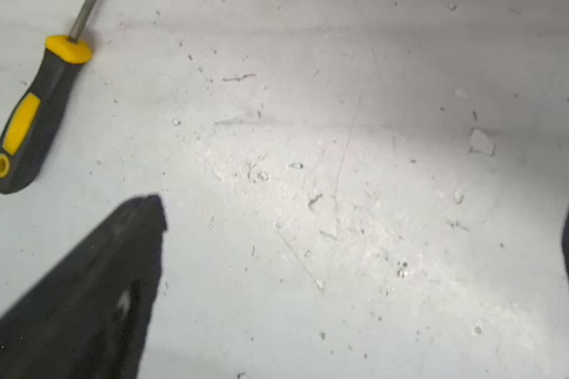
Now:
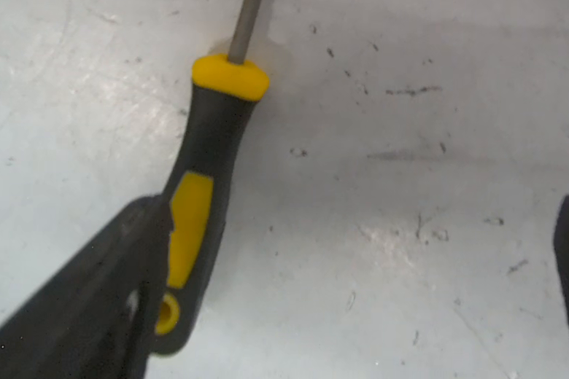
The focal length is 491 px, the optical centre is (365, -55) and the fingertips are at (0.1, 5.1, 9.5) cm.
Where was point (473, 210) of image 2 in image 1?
[282, 158]
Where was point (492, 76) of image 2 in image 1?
[286, 64]
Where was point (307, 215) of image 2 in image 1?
[183, 164]
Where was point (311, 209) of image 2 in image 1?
[185, 160]
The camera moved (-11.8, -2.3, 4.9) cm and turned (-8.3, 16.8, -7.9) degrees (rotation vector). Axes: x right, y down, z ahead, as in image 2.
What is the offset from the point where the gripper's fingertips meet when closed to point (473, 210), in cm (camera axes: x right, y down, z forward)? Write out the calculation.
In image 1: (282, 158)
Lens distortion: small
Corrected for the turn = (282, 158) rotated by (8.3, -16.8, 7.9) degrees = (104, 71)
Shift in x = 104 - 473 = -369 px
Pixels from centre = 104 - 365 = -261 px
Depth = (focal length * move right - pixels from centre * move ahead) / shift = (491 * (-11.8) - (-261) * 4.9) / (-369) = (-5793.8 - (-1278.9)) / (-369) = -4514.9 / (-369) = 12.2 cm
Right of the camera ~ 2.7 cm
Down from the camera ~ 6.2 cm
From the fingertips = (right, down, depth) - fingertips = (2.7, 6.2, 12.2) - (0.1, 5.1, 9.5) = (2.6, 1.1, 2.7) cm
Between the fingers? no
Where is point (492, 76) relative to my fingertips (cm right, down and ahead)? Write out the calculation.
In image 1: (286, 64)
Lens distortion: small
Corrected for the turn = (286, 64) rotated by (8.3, -16.8, 7.9) degrees = (118, -25)
Shift in x = 118 - 492 = -374 px
Pixels from centre = 118 - 365 = -247 px
Depth = (focal length * move right - pixels from centre * move ahead) / shift = (491 * (-11.8) - (-247) * 4.9) / (-374) = (-5793.8 - (-1210.3)) / (-374) = -4583.5 / (-374) = 12.3 cm
Right of the camera ~ 3.2 cm
Down from the camera ~ 3.1 cm
From the fingertips = (right, down, depth) - fingertips = (3.2, 3.1, 12.3) - (0.1, 5.1, 9.5) = (3.1, -2.0, 2.8) cm
Between the fingers? no
